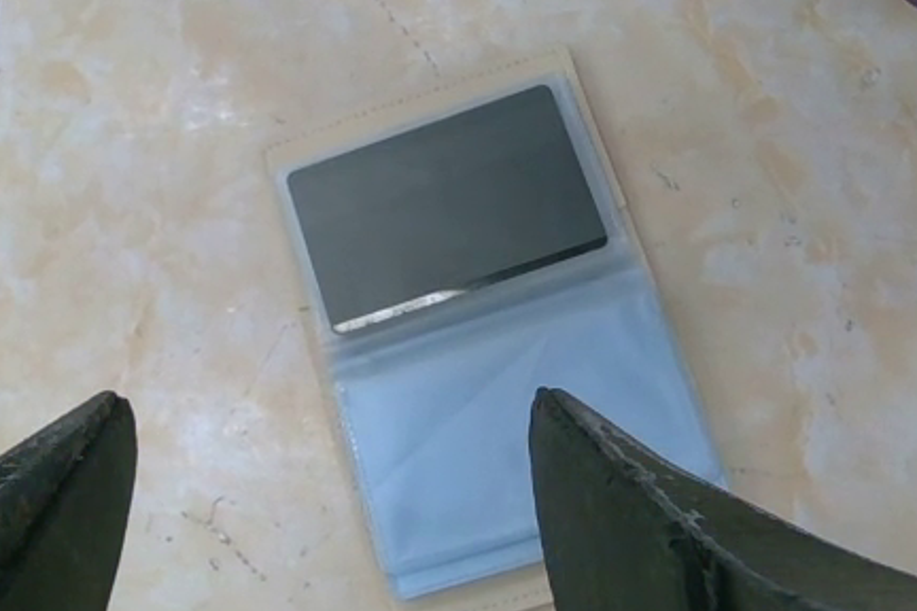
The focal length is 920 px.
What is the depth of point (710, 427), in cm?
25.7
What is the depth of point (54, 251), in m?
0.305
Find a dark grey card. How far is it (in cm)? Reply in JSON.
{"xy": [451, 206], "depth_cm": 27.6}
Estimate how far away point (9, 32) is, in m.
0.330
